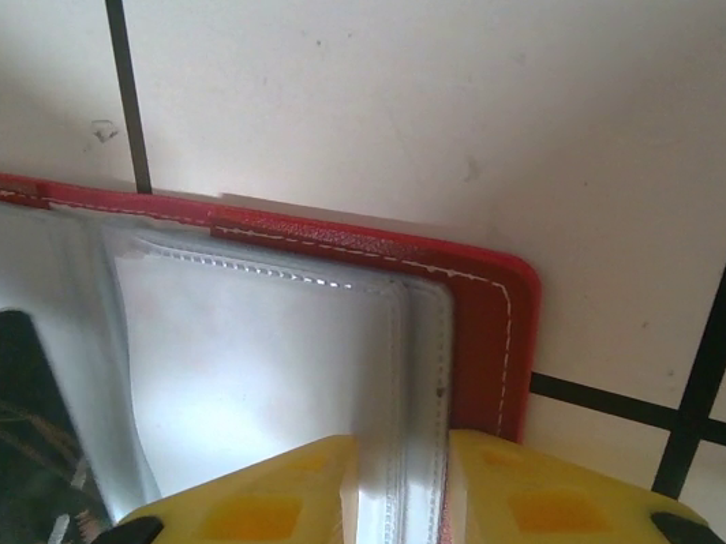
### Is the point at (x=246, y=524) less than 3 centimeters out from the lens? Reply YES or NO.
NO

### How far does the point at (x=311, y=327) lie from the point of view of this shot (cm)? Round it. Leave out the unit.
9

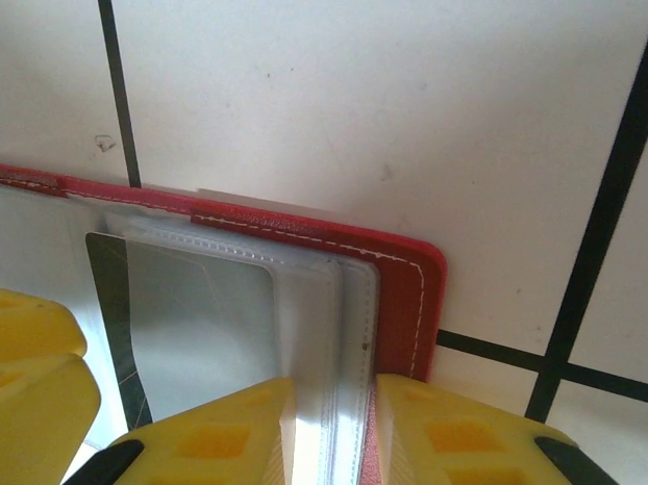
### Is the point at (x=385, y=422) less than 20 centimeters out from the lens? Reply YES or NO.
YES

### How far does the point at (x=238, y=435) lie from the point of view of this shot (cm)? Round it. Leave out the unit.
7

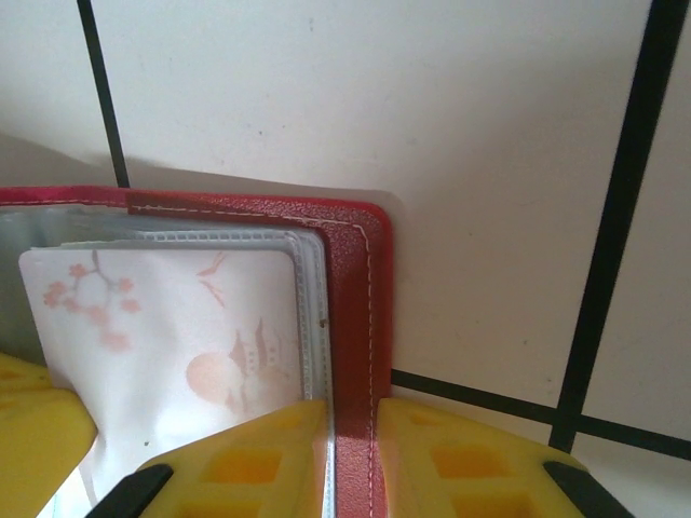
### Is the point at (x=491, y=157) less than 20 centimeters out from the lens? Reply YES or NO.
YES

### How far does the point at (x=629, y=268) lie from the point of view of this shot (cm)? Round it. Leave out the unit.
6

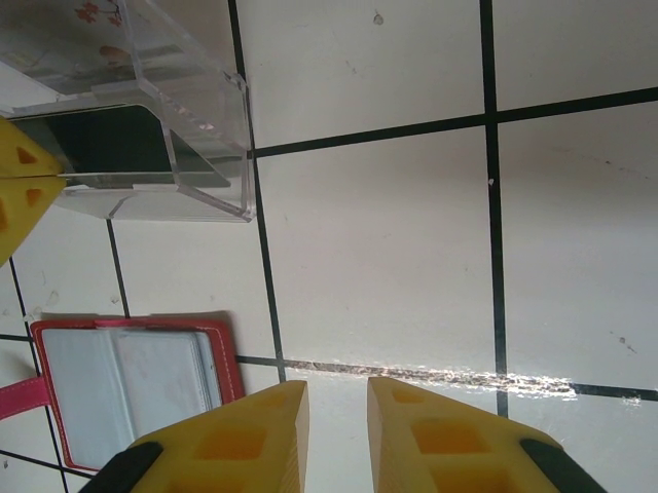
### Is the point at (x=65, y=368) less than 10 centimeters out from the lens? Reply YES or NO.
NO

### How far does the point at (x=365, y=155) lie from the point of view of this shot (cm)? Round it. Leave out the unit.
16

